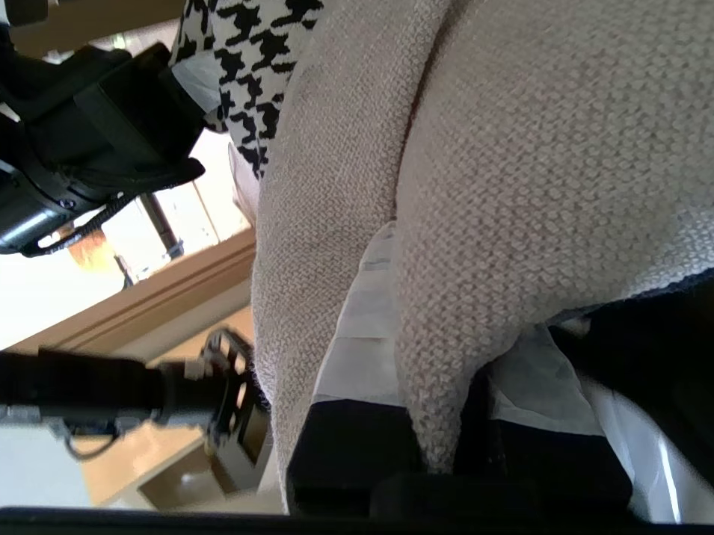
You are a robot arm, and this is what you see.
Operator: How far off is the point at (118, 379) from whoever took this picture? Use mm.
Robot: 610 mm
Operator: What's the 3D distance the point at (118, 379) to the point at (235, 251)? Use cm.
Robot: 105.3 cm
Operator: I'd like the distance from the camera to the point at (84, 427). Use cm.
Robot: 57.5 cm
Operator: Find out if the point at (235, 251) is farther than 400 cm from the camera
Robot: no
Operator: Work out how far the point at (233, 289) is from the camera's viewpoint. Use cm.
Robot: 162.7 cm
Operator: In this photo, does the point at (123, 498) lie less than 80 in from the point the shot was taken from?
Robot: yes
